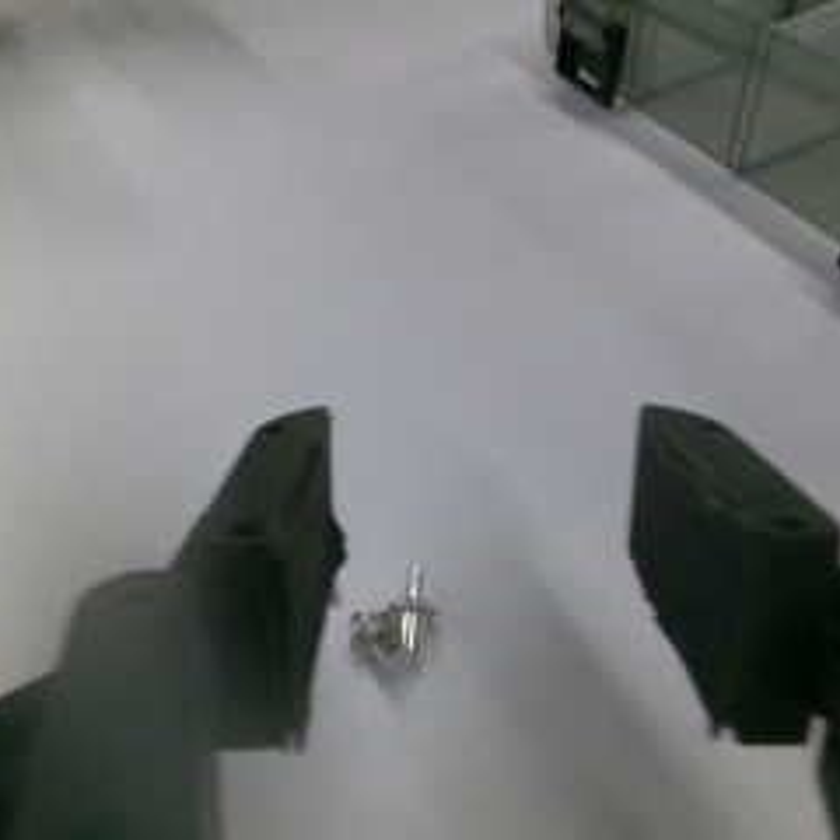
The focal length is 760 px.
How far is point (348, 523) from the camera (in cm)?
15.5
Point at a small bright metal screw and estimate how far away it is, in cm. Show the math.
Pixel: (390, 628)
Opposite edges: (359, 660), (428, 607)
Size in the image = √((428 − 359)² + (660 − 607)²) = 87 px
Physical size ≈ 1.6 cm
Depth = focal length × physical size / size in the image = 760 × 1.6 / 87 = 14.0 cm
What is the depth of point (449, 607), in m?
0.14
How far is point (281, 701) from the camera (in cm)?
7.3
